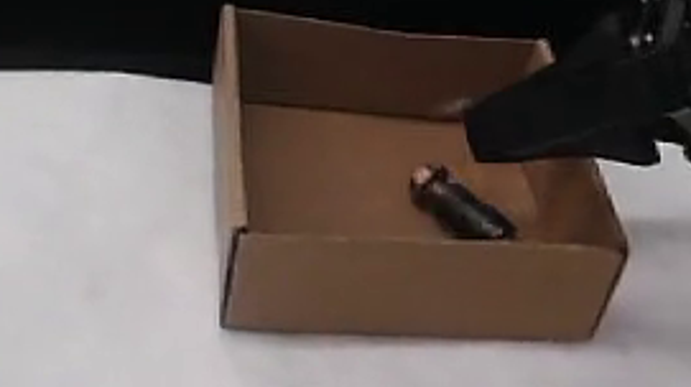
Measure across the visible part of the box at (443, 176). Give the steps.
True span ≈ 15.4 cm
Endpoints: (219, 168), (603, 183)
Span in the image = √((603 − 219)² + (183 − 168)²) = 384 px
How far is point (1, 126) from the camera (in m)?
0.532
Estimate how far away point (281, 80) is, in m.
0.574
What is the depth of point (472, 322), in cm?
48.9
